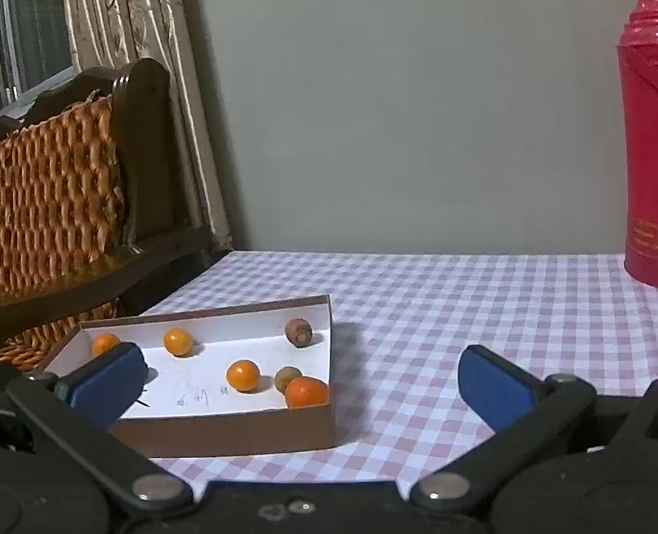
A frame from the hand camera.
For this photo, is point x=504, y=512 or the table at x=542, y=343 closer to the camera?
point x=504, y=512
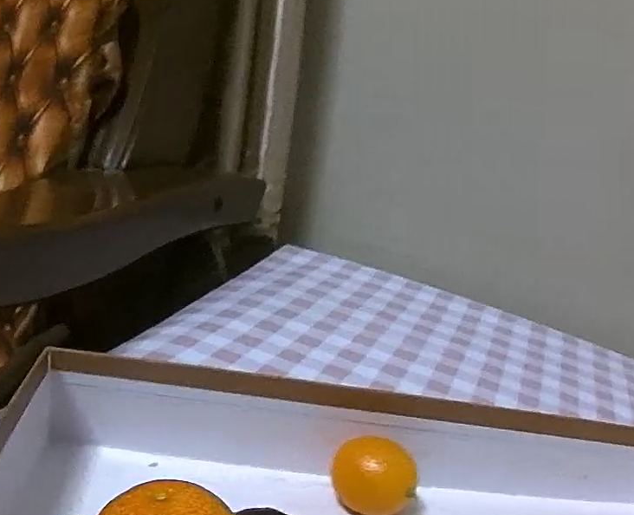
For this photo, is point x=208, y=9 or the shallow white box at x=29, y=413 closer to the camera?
the shallow white box at x=29, y=413
